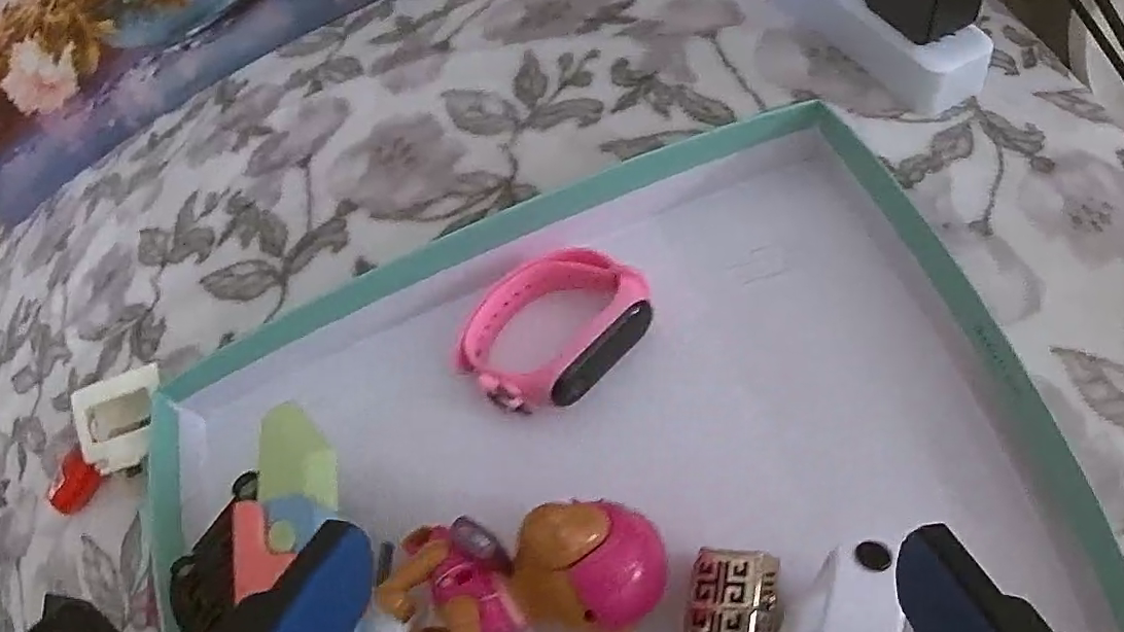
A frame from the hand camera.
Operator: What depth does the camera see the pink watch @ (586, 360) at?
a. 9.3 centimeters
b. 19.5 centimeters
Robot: b
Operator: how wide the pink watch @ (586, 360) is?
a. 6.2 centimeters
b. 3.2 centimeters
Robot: a
